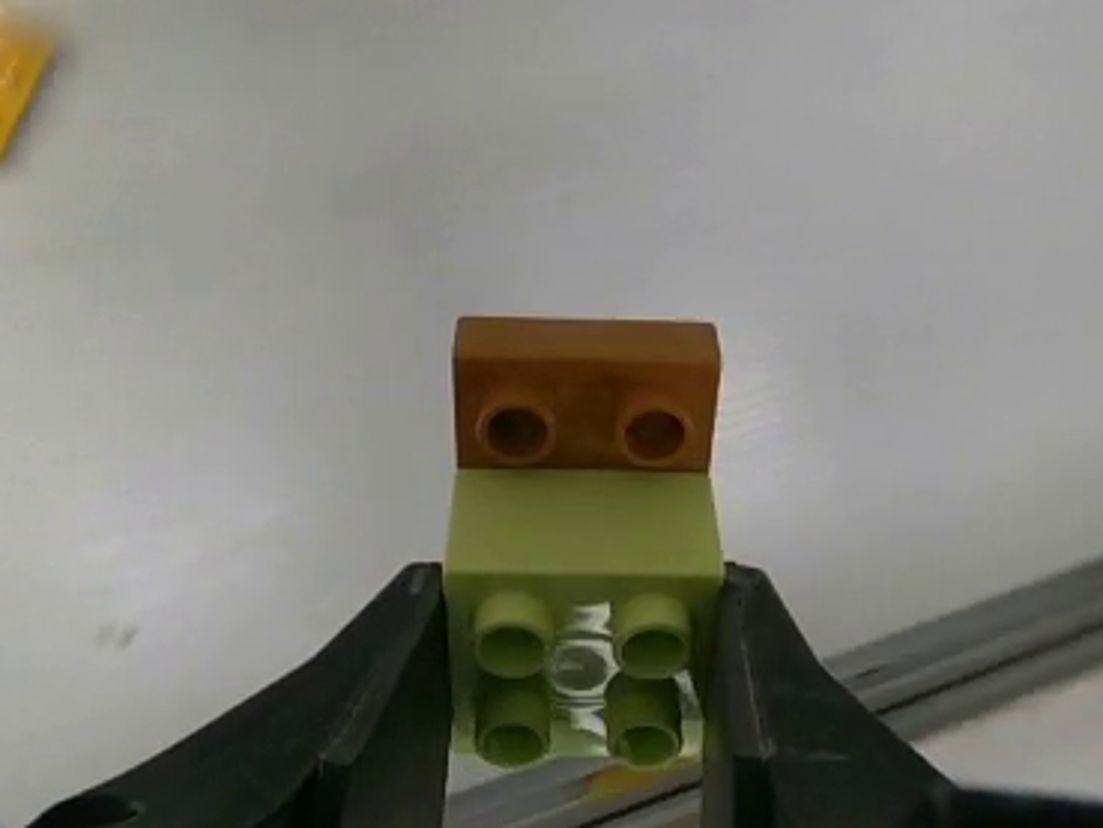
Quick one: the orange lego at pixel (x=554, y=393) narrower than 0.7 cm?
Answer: nope
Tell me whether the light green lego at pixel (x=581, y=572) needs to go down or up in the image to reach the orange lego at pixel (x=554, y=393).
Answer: up
